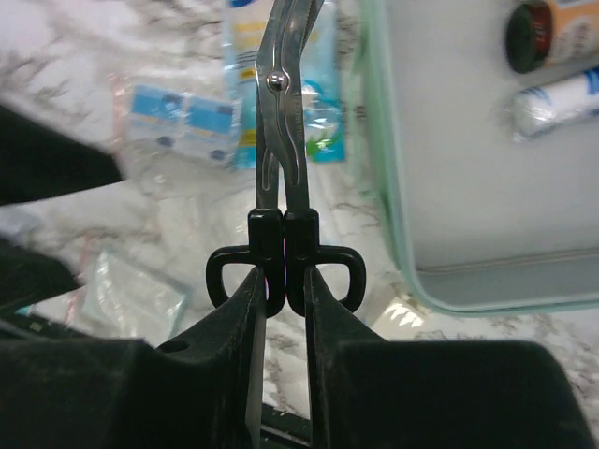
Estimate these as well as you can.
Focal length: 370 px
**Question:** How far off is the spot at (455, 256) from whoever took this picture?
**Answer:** Roughly 297 mm.

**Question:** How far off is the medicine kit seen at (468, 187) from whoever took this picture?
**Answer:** Roughly 287 mm.

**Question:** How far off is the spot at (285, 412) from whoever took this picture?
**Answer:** Roughly 340 mm.

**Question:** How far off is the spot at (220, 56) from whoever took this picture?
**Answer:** Roughly 298 mm.

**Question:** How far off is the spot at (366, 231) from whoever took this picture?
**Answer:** Roughly 308 mm.

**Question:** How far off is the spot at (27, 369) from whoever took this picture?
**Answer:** Roughly 33 mm.

